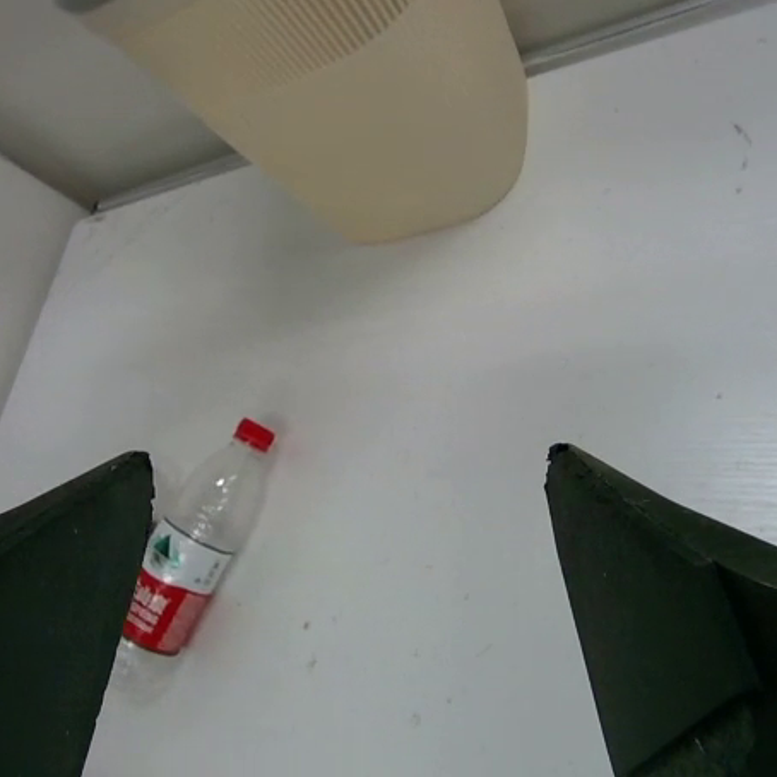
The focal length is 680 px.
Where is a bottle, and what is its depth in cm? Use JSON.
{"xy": [201, 533], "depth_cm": 52.2}
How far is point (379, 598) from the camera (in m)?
0.477
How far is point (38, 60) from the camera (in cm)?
76.3
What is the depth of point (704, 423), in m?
0.412
